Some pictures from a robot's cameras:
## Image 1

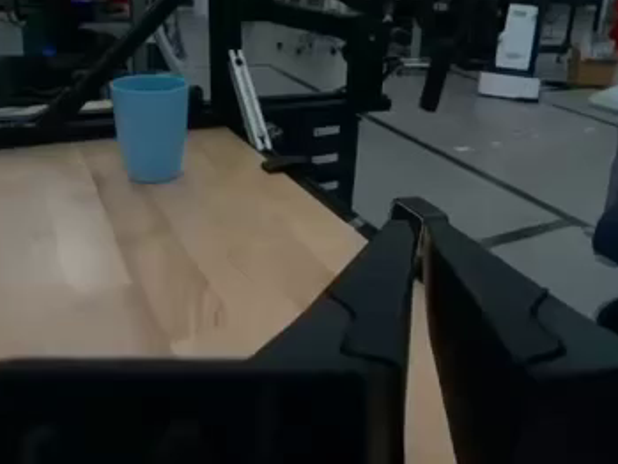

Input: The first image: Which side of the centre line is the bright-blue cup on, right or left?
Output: Left
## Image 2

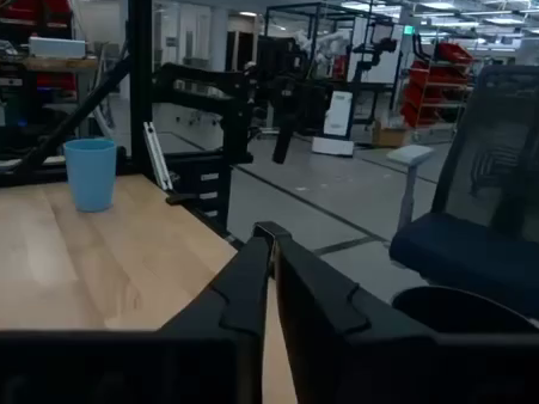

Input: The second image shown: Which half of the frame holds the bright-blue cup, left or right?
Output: Left
